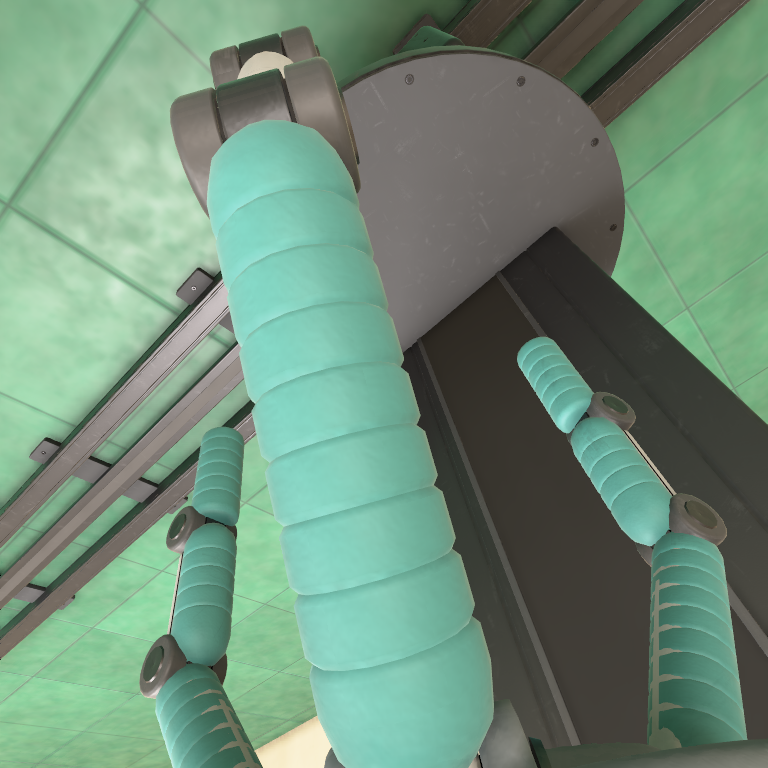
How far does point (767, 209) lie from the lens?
0.900 meters

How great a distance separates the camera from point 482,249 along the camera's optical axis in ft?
1.887

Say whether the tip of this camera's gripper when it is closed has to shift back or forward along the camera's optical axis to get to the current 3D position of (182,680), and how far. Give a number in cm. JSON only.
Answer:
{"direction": "back", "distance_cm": 4.6}

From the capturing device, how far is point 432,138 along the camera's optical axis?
491 millimetres

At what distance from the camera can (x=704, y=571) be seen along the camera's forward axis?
0.118 m

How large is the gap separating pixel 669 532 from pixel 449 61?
45.4cm

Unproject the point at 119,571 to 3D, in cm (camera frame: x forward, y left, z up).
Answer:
(123.9, 63.7, -45.2)

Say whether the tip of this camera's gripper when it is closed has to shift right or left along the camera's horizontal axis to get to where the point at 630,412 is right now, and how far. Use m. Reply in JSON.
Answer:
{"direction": "right", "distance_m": 0.088}

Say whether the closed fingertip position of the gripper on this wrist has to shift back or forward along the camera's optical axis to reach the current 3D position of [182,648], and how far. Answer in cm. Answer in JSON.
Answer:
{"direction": "back", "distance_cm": 4.0}

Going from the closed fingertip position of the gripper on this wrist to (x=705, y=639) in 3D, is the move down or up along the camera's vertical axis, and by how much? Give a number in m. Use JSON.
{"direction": "down", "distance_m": 0.073}

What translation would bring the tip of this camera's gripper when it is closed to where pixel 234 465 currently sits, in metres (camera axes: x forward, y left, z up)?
(0.009, 0.044, -0.051)

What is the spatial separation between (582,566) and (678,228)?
763mm

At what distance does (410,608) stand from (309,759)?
7.866ft

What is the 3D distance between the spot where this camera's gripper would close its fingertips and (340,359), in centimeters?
13.1

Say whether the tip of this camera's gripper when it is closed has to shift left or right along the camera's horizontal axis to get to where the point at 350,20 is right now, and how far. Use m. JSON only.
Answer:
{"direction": "left", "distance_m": 0.031}

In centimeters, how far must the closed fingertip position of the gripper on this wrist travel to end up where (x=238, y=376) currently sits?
76.8

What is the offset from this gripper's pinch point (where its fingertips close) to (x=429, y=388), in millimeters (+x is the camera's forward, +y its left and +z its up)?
(402, -61, -27)

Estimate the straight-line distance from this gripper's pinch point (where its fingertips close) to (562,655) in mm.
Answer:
291

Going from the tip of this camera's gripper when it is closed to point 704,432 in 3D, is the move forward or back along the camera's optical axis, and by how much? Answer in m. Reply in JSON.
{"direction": "forward", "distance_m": 0.176}

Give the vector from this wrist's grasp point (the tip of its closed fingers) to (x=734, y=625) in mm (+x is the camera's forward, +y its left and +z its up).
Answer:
(113, -206, -157)
